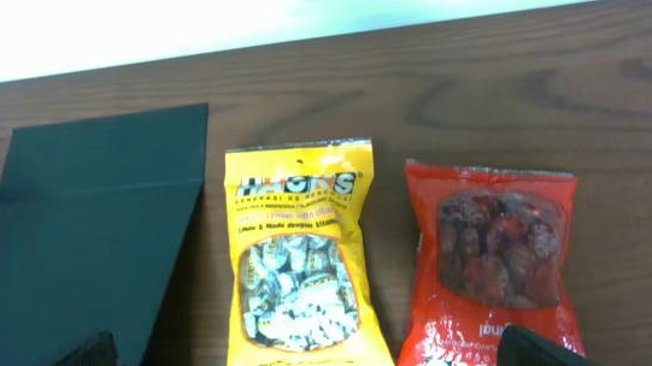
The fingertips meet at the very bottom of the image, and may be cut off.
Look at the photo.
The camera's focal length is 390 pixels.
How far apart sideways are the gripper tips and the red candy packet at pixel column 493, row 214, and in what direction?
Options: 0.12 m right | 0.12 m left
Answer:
0.12 m right
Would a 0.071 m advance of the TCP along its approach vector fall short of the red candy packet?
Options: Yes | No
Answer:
Yes
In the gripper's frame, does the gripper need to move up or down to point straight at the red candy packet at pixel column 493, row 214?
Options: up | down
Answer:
down
